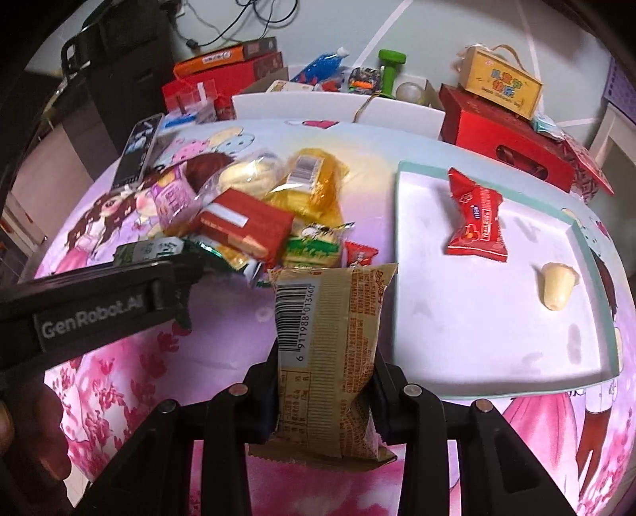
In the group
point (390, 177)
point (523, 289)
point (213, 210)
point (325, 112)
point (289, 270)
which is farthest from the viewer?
point (325, 112)

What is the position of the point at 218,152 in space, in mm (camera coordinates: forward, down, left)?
(301, -187, 152)

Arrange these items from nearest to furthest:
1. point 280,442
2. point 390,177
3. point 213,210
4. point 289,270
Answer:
point 280,442 < point 289,270 < point 213,210 < point 390,177

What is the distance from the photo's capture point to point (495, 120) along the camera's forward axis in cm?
31.2

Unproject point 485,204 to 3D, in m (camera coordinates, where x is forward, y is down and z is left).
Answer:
(0.173, -0.067, -0.144)

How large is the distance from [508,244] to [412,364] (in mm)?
178

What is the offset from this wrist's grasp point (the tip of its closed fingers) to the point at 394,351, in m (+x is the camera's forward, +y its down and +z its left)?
(0.031, 0.013, -0.049)

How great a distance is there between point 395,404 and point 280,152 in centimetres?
31.3

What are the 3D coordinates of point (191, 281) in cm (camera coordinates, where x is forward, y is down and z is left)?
(12.2, 0.1, 7.3)

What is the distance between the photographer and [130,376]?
0.151 metres

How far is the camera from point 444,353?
0.524ft

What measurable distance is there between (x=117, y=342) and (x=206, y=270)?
11.8cm

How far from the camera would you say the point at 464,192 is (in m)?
0.187

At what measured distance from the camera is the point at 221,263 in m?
0.182

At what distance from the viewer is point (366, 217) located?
22.7 centimetres

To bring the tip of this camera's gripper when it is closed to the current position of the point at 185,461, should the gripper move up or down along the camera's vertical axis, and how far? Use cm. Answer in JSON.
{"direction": "down", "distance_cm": 2.2}

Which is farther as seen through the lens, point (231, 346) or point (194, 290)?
point (194, 290)

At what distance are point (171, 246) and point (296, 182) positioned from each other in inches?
4.41

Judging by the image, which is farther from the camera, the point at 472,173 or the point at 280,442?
the point at 472,173

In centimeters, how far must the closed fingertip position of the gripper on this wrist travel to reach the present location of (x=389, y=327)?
6.5

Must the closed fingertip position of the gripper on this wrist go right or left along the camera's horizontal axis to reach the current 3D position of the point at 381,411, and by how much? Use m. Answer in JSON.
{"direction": "right", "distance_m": 0.018}

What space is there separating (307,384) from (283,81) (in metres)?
0.613

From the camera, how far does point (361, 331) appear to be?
0.296ft

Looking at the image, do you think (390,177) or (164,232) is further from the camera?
(390,177)

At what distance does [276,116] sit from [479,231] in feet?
1.339

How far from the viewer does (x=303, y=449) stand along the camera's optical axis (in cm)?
7.9

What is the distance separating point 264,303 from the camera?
0.608 ft
